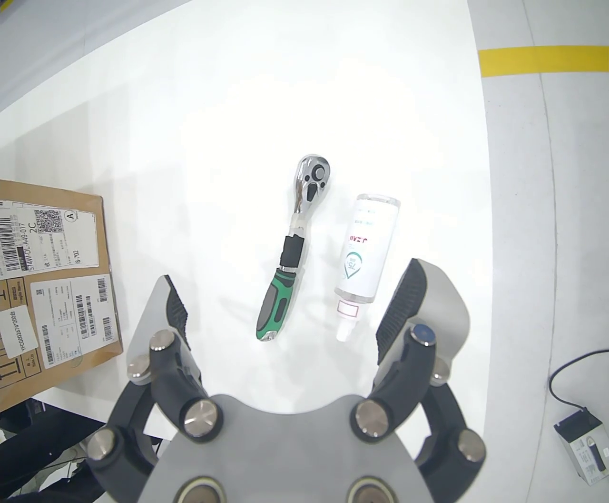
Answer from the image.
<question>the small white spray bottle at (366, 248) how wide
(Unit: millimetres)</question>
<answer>Approximately 39 millimetres.</answer>
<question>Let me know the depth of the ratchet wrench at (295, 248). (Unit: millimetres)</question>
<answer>It's roughly 236 millimetres from the lens.</answer>
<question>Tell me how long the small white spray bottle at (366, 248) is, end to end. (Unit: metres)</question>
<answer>Approximately 0.147 metres.</answer>
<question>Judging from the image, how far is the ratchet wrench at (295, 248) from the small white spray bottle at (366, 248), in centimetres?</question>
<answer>Roughly 7.1 centimetres in a straight line.</answer>
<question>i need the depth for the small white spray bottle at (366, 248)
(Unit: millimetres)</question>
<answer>It's about 205 millimetres away.</answer>
